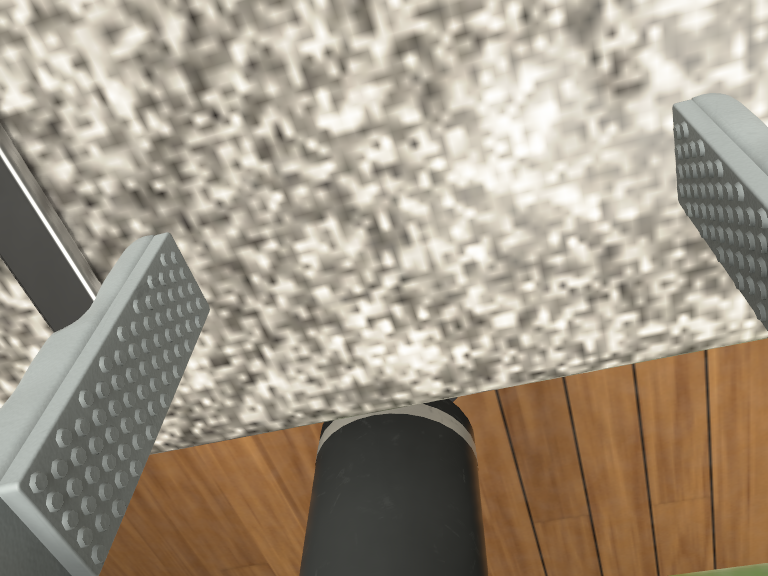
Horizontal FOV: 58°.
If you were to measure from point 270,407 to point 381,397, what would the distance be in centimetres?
3.6

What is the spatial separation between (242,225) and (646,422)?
146.4cm

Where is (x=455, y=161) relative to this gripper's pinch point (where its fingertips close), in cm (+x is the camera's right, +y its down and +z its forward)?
(1.1, -1.7, 2.5)

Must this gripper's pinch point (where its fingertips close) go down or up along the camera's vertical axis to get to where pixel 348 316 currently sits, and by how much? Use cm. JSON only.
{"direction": "down", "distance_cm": 2.3}

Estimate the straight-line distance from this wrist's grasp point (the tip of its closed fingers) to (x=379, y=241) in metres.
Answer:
0.040

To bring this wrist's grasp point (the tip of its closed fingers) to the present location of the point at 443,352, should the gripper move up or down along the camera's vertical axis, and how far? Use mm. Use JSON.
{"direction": "down", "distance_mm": 34}

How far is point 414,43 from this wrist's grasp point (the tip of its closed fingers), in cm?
4.1

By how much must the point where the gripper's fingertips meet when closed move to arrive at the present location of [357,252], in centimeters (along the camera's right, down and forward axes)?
(-1.4, 0.5, 4.1)

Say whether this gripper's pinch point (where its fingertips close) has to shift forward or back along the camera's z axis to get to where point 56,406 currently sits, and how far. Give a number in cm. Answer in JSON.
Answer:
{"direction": "back", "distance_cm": 4.0}

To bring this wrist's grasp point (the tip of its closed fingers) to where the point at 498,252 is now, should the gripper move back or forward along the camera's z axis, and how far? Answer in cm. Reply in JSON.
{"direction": "forward", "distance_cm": 4.0}

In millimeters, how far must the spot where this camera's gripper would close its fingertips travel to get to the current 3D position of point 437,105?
34

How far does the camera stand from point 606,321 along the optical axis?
0.197 meters

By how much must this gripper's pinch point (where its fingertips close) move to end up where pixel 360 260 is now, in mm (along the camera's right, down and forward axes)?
(-13, 7, 43)

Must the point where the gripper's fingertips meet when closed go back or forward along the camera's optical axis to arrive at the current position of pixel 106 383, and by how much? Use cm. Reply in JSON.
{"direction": "back", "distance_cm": 3.0}

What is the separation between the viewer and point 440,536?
375 millimetres

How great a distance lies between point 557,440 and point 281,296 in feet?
4.687

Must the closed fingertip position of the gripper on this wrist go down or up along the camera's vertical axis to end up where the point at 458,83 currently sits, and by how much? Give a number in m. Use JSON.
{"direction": "up", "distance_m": 0.033}

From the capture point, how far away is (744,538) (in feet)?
5.546

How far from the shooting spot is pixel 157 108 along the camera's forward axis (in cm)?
16.6

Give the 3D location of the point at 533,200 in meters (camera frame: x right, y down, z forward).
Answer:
(0.038, -0.022, 0.176)
